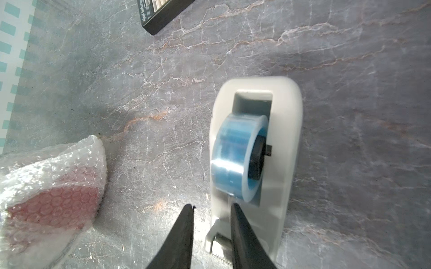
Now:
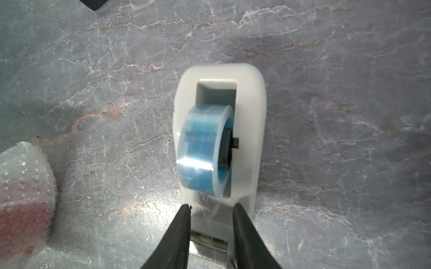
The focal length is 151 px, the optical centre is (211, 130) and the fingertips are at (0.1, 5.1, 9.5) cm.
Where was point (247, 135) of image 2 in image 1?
[281, 144]
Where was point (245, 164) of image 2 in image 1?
[277, 172]
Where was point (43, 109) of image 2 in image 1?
[106, 111]
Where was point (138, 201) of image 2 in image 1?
[170, 200]
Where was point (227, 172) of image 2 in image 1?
[258, 181]
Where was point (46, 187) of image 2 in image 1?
[100, 175]
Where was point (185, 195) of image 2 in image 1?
[213, 198]
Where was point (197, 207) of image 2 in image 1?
[224, 212]
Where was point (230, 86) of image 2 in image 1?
[266, 97]
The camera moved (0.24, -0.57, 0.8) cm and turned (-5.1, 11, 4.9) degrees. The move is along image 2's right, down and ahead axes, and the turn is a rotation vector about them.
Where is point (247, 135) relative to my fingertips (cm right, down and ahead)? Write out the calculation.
In image 1: (281, 144)
Lens distortion: small
Without the rotation = (281, 144) rotated by (5.1, -11, -4.9) degrees = (248, 126)
Disparity in y = 126 - 135 = -9 px, too small to triangulate
Depth by eye ~ 7.9 cm
Right of the camera = (x - centre x) * depth / focal length = (247 - 211) * 7.9 / 151 = 1.9 cm
Down from the camera = (y - centre y) * depth / focal length = (135 - 130) * 7.9 / 151 = 0.3 cm
Offset = (right, down, depth) - fingertips = (1.9, 0.3, 7.9) - (0.1, 5.1, 9.5) = (1.8, -4.8, -1.6) cm
Between the fingers? no
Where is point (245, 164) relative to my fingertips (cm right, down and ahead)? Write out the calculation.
In image 1: (277, 172)
Lens distortion: small
Without the rotation = (277, 172) rotated by (5.1, -11, -4.9) degrees = (246, 152)
Disparity in y = 152 - 164 = -12 px
Pixels from centre = 152 - 130 = 22 px
Depth = (focal length * move down - pixels from centre * move ahead) / disparity = (151 * (-0.57) - 22 * 0.8) / (-12) = (-86.07 - 17.6) / (-12) = -103.67 / (-12) = 8.6 cm
Right of the camera ~ 1.9 cm
Down from the camera ~ 1.8 cm
Offset = (right, down, depth) - fingertips = (1.9, 1.8, 8.6) - (0.1, 5.1, 9.5) = (1.8, -3.3, -0.9) cm
Between the fingers? no
